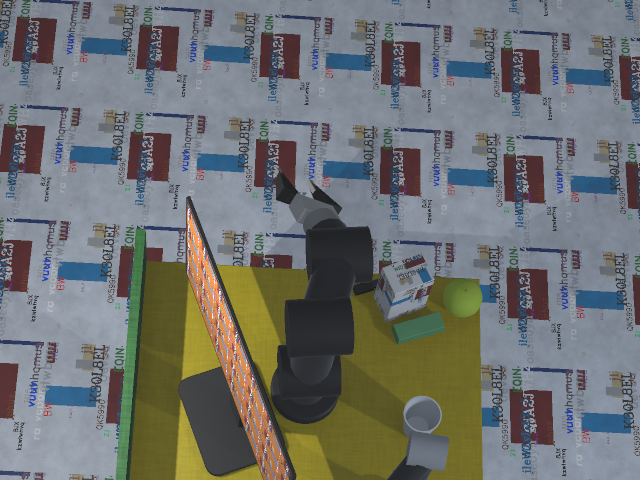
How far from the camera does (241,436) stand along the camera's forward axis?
126.71 inches

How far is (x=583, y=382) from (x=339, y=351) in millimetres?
1508

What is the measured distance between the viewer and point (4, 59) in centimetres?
451.2

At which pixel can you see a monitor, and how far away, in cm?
(211, 388), 325.6 cm

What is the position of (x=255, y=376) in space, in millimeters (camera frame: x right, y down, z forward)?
(-113, 239, 2759)

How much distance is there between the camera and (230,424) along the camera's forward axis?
3227 millimetres

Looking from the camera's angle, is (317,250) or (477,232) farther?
(477,232)

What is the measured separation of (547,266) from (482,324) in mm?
261

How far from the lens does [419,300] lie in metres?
3.317

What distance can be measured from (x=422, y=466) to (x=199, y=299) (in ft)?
1.994

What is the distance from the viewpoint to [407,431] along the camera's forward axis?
3.218 m

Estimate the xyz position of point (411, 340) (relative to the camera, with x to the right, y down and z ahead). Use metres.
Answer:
(0.194, 0.213, 3.343)

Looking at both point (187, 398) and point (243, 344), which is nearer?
point (243, 344)

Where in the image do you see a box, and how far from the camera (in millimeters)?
(403,287), 3222 millimeters

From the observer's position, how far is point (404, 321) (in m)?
3.332

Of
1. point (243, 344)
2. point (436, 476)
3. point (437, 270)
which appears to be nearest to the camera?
point (243, 344)

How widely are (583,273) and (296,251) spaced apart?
2.630 feet

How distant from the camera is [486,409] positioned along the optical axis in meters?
4.192

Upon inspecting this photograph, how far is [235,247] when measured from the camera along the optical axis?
170.39 inches
